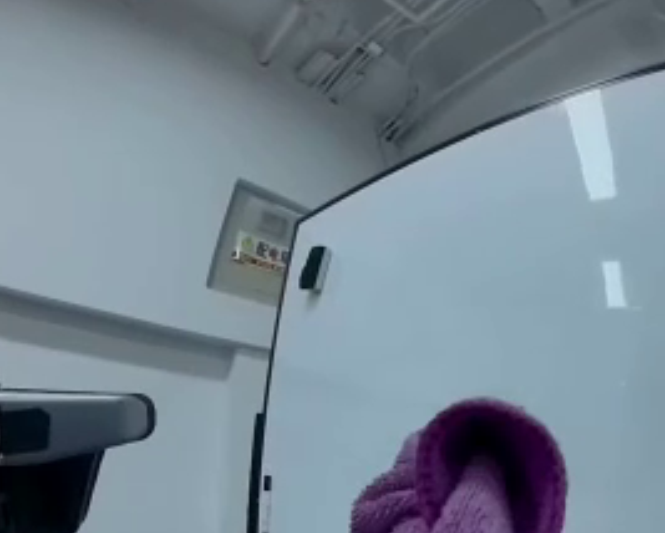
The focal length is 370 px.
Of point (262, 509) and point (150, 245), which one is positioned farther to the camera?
point (150, 245)

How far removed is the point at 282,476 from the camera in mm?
818

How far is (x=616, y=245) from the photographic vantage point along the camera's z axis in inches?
16.54

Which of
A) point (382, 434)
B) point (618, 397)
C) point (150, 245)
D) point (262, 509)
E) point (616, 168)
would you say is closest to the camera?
point (618, 397)

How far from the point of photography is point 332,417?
748mm

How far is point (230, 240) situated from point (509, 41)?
1773mm

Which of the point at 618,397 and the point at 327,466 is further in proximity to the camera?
the point at 327,466

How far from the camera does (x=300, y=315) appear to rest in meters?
0.987

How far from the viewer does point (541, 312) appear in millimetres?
472

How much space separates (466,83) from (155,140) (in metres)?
1.582

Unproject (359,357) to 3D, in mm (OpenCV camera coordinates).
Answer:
(49, 178, 746)

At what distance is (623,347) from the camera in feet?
1.169

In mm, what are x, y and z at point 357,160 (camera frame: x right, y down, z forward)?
(131, -632, 2355)

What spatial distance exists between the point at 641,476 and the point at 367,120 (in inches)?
98.88

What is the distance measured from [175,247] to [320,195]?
0.791 metres

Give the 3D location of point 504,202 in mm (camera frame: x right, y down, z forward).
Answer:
(283, -121, 611)

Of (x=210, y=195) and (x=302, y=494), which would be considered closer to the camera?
(x=302, y=494)

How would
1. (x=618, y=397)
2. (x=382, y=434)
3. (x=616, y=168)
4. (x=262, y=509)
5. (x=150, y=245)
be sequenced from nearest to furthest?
(x=618, y=397) < (x=616, y=168) < (x=382, y=434) < (x=262, y=509) < (x=150, y=245)

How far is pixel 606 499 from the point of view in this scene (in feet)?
0.961

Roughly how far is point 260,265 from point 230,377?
1.749ft

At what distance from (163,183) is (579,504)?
1.893 meters

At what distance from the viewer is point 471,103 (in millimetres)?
1995

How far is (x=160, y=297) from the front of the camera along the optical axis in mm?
1618
